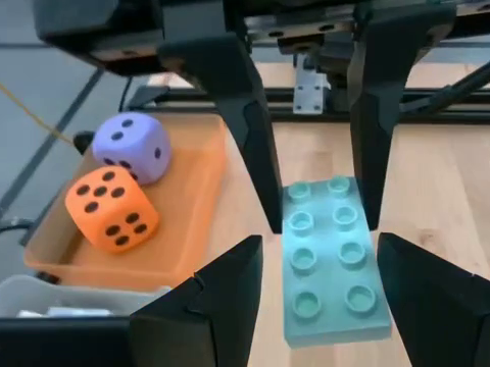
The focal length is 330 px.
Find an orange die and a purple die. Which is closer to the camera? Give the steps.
Orange die: pixel (113, 213), depth ≈ 38.3 cm
Purple die: pixel (132, 146), depth ≈ 45.0 cm
Depths: 38.3 < 45.0
Closer: orange die
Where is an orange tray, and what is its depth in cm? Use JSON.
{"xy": [158, 264], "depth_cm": 42.2}
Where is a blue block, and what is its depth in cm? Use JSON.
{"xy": [336, 310], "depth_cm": 10.0}
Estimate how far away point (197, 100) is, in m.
0.61
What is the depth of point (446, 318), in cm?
6.6
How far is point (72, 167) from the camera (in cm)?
170.5
